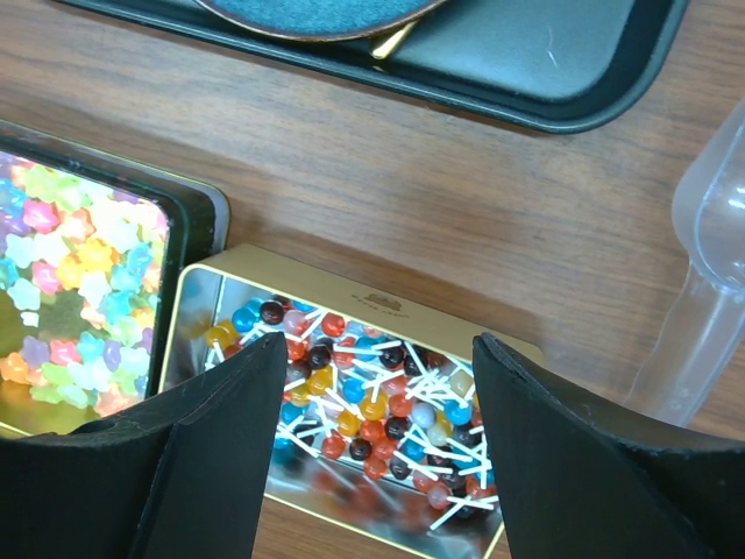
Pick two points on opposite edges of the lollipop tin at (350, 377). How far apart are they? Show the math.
Real size: about 12.9 cm
Edge pixels: (303, 510), (381, 292)
Apparent size = sqrt((381 - 303)^2 + (510 - 292)^2) = 232 px
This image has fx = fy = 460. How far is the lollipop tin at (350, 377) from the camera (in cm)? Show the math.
Depth = focal length * real size / apparent size = 460 * 12.9 / 232 = 25.6 cm
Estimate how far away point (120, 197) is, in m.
0.26
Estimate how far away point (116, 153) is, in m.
0.26
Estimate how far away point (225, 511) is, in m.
0.09
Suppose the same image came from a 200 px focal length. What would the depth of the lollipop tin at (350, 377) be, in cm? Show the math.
Depth = focal length * real size / apparent size = 200 * 12.9 / 232 = 11.1 cm
